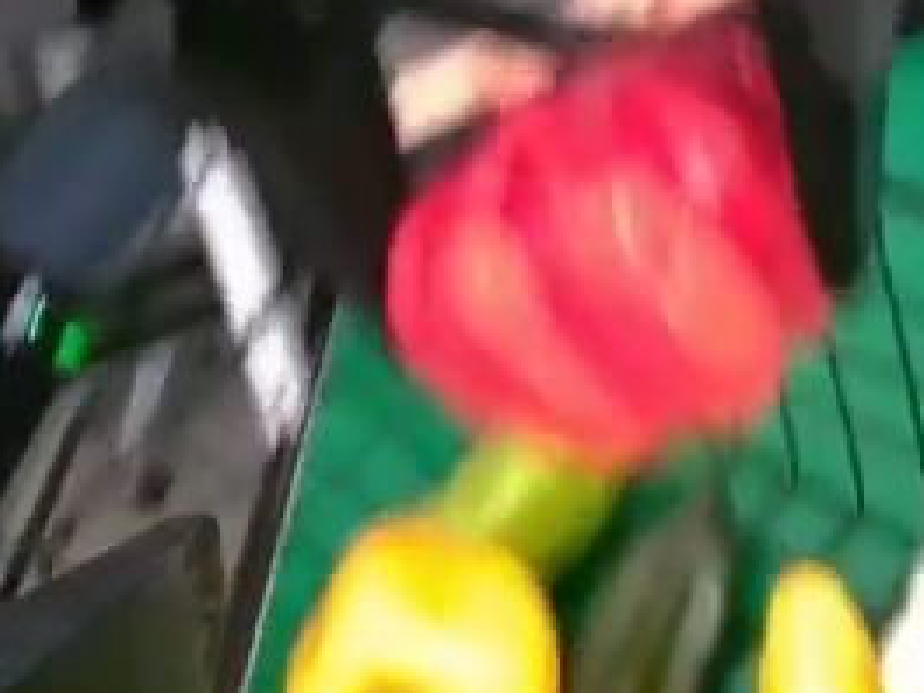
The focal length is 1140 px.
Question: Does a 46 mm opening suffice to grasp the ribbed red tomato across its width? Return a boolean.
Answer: false

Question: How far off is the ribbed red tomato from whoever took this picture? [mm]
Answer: 171 mm

